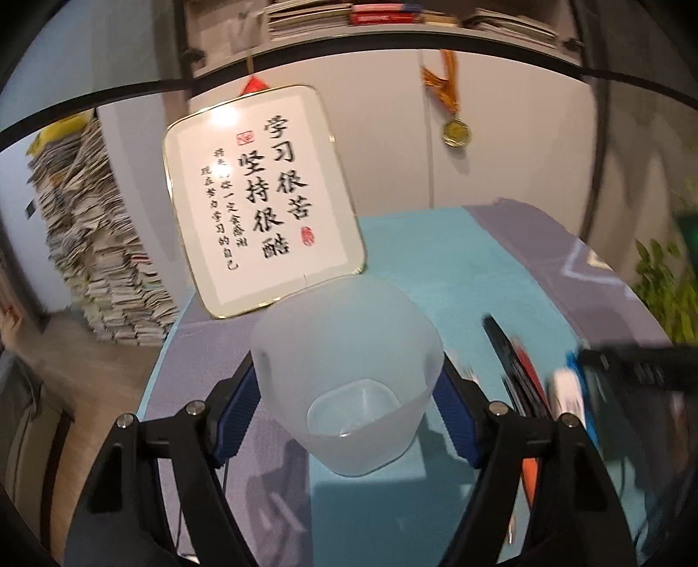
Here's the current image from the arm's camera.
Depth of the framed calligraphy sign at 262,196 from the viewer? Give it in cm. 26 cm
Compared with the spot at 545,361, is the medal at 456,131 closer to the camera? no
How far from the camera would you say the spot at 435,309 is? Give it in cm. 24 cm
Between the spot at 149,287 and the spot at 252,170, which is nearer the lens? the spot at 252,170
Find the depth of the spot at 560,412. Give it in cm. 13 cm
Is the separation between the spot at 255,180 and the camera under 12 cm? no
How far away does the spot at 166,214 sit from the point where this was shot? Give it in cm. 52 cm
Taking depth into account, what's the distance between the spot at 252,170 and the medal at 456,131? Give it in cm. 45 cm
